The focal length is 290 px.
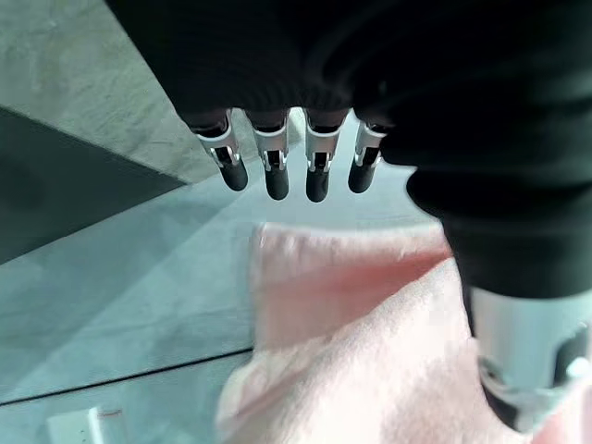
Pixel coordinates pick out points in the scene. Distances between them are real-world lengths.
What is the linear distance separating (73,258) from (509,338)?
1.713 feet

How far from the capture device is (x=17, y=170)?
262mm

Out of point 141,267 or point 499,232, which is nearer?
point 499,232

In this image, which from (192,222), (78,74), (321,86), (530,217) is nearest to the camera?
(530,217)

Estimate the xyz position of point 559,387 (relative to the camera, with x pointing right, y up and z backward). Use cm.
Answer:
(6.2, -3.6, -7.0)

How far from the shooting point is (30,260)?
17.36 inches

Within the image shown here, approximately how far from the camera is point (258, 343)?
0.35m

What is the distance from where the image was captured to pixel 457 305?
0.722ft

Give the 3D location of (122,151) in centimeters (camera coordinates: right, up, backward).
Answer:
(-17.1, 8.3, -27.5)

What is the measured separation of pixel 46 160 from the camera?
0.26 m

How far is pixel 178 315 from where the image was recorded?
1.240ft

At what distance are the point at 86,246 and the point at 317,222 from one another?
0.34 metres

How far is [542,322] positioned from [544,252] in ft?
0.06

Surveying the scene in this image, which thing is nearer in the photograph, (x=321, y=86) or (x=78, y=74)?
(x=321, y=86)

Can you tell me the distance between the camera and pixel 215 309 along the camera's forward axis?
0.37 metres

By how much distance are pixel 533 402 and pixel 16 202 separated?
0.46 meters

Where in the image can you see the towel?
[369,342]

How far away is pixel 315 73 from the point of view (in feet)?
0.22
